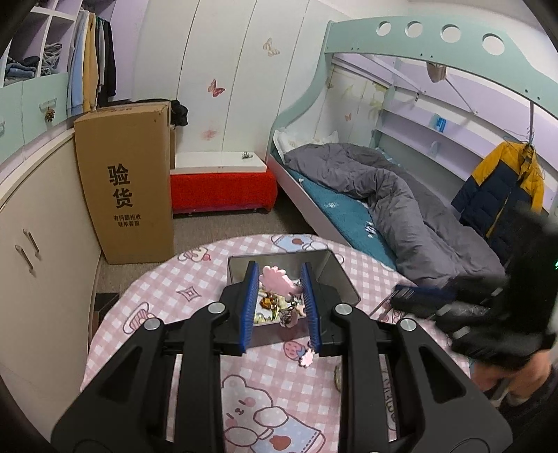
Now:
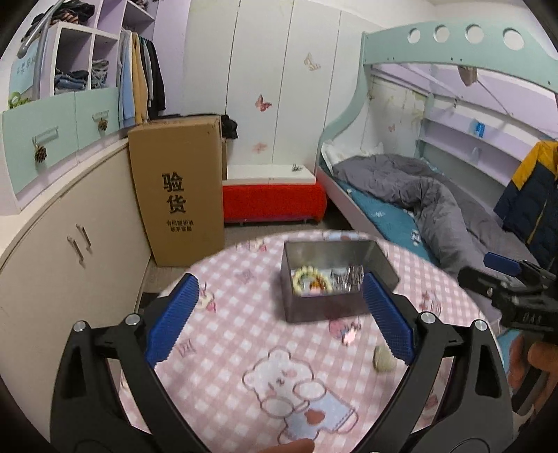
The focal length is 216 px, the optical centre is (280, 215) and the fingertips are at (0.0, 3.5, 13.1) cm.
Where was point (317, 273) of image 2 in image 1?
[267, 289]
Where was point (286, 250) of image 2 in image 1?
[229, 266]
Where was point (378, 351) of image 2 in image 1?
[338, 370]
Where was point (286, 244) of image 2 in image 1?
[230, 259]
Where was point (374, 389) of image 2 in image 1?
[337, 409]
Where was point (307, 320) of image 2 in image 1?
[260, 344]
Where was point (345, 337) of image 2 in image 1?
[302, 359]
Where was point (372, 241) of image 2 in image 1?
[327, 250]
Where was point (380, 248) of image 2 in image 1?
[336, 259]
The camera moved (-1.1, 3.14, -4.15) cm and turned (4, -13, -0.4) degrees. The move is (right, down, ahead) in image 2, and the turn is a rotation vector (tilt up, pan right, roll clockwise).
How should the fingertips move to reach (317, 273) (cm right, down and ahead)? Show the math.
Match in image 1: (267, 289)
Lens distortion: small
With the camera's turn undone = (267, 289) rotated by (-4, 13, 0.4) degrees = (316, 307)
Shift in y = 307 - 273 = 34 px
Pixels from centre = 307 - 215 = 92 px
Depth = (focal length * move down - pixels from centre * move ahead) / shift = (216 * 3.14 - 92 * (-4.15)) / 34 = (678.24 - (-381.8)) / 34 = 1060.04 / 34 = 31.2 cm
Right of the camera ~ 5.5 cm
Down from the camera ~ 8.6 cm
From the fingertips = (right, down, depth) - fingertips = (5.5, 8.6, 31.2) - (0.0, 3.5, 13.1) = (5.5, 5.1, 18.1) cm
If I closed now, would that point be between the fingertips? no
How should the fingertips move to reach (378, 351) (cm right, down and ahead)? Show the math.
Match in image 1: (338, 370)
Lens distortion: too large to triangulate
Depth by eye ~ 20.8 cm
Right of the camera ~ 12.2 cm
Down from the camera ~ 16.9 cm
From the fingertips = (right, down, depth) - fingertips = (12.2, 16.9, 20.8) - (0.0, 3.5, 13.1) = (12.2, 13.4, 7.7) cm
If I closed now, would that point be between the fingertips? no
